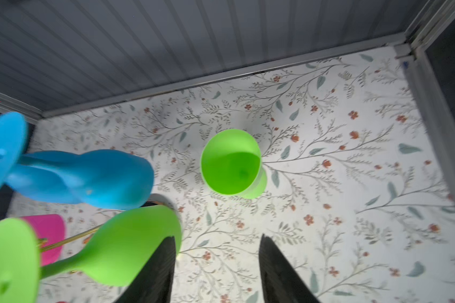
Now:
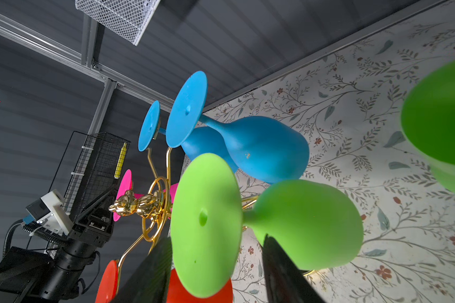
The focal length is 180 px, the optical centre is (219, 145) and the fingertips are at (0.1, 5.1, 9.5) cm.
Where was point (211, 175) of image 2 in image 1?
[14, 240]
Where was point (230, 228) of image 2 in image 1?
[26, 293]
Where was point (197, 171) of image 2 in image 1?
out of view
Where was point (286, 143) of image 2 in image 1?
[132, 173]
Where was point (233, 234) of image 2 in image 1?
[28, 299]
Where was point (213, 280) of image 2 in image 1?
out of view
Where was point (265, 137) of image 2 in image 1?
[110, 171]
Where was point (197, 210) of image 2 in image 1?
out of view
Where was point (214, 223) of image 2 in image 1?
[16, 288]
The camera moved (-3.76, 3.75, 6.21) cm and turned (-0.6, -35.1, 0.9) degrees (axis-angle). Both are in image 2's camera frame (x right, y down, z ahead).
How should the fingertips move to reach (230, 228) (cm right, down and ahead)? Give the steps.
Same point in image 1: (26, 293)
Lens distortion: small
Corrected for the turn = (26, 293) rotated by (0.6, 35.1, -0.9) degrees = (183, 248)
Shift in x = 183 - 230 = -47 px
Pixels from centre = 183 - 219 = -36 px
Depth = (focal length * move right - pixels from centre * move ahead) / shift = (180 * (-3.76) - (-36) * 6.21) / (-47) = (-676.8 - (-223.56)) / (-47) = -453.24 / (-47) = 9.6 cm
Right of the camera ~ 0.6 cm
Down from the camera ~ 4.2 cm
Offset = (right, down, depth) - fingertips = (0.6, 4.2, 9.6) - (0.1, 5.1, 9.5) = (0.5, -0.9, 0.1) cm
Between the fingers? maybe
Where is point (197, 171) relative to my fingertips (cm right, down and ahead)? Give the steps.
Same point in image 1: out of view, so can't triangulate
Depth by eye ~ 12.6 cm
Right of the camera = (x - centre x) * depth / focal length = (197 - 219) * 12.6 / 180 = -1.5 cm
Down from the camera = (y - centre y) * depth / focal length = (171 - 145) * 12.6 / 180 = 1.8 cm
Offset = (right, down, depth) - fingertips = (-1.5, 1.8, 12.6) - (0.1, 5.1, 9.5) = (-1.6, -3.3, 3.1) cm
Between the fingers? no
